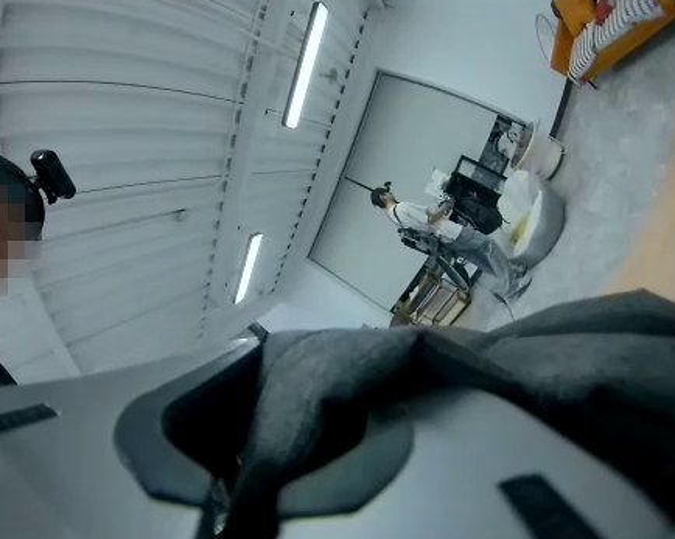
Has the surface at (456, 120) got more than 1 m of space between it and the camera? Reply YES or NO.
YES
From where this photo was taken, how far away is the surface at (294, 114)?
Looks like 1.75 m.
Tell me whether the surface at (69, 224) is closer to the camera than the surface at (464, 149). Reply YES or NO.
YES
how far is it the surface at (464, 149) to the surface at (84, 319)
Around 4.65 m.
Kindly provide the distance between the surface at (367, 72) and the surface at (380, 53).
The distance is about 0.32 m.
